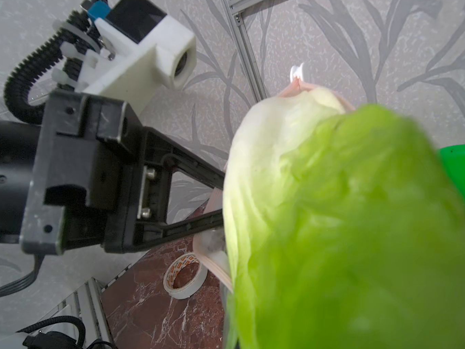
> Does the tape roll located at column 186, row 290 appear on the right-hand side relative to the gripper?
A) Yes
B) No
B
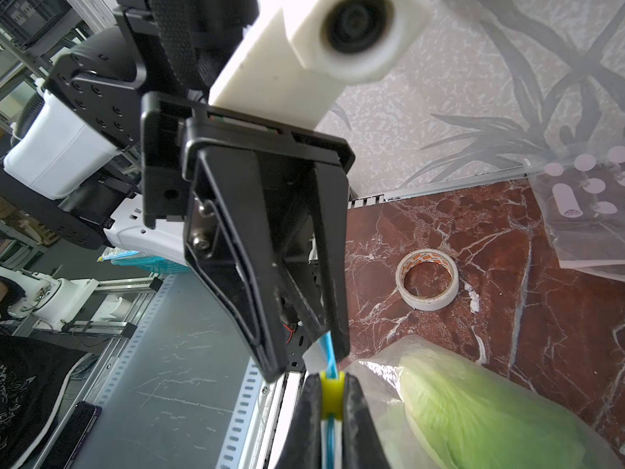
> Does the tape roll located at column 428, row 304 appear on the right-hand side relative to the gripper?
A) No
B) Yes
B
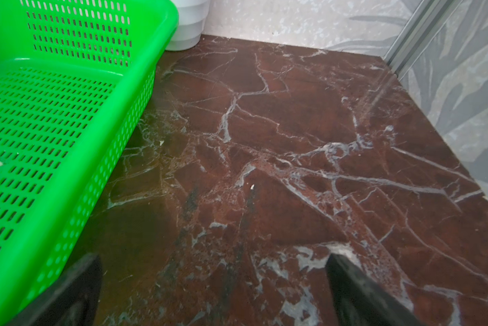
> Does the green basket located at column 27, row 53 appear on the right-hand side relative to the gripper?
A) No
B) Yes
A
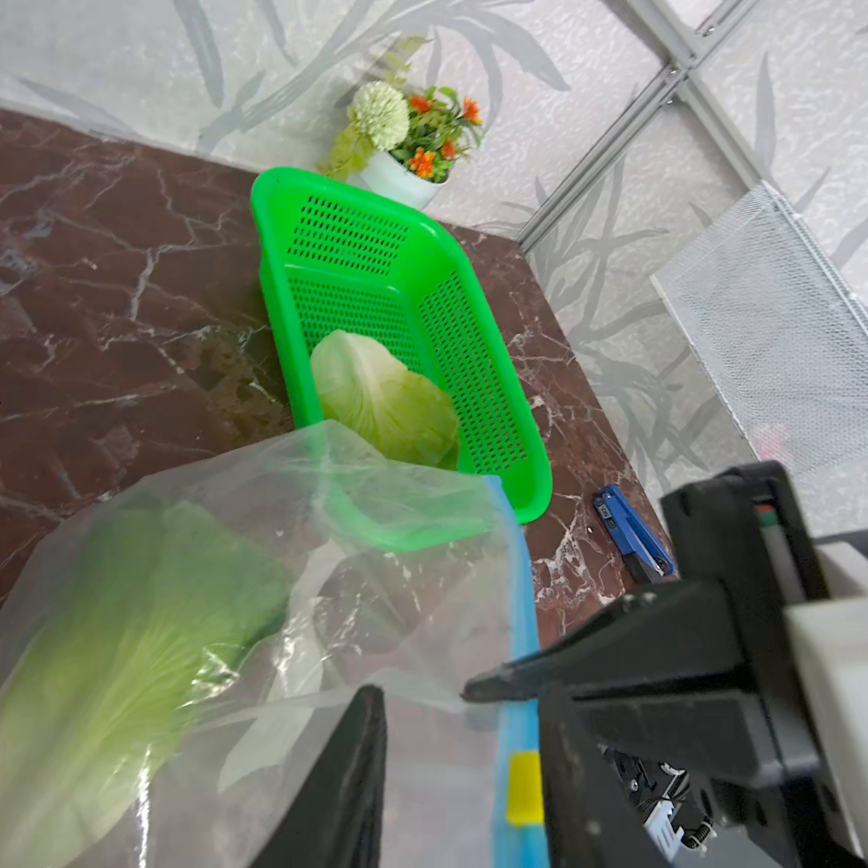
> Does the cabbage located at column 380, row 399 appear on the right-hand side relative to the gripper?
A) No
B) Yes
A
